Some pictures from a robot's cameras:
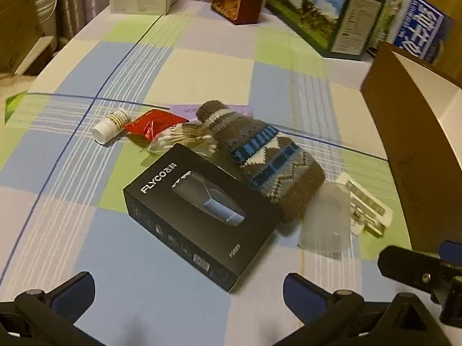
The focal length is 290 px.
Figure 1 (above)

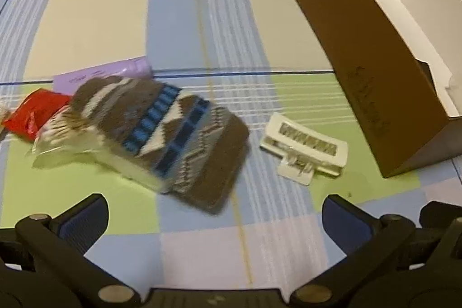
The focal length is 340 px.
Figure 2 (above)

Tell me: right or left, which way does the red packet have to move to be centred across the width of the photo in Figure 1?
Right.
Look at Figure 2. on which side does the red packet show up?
Left.
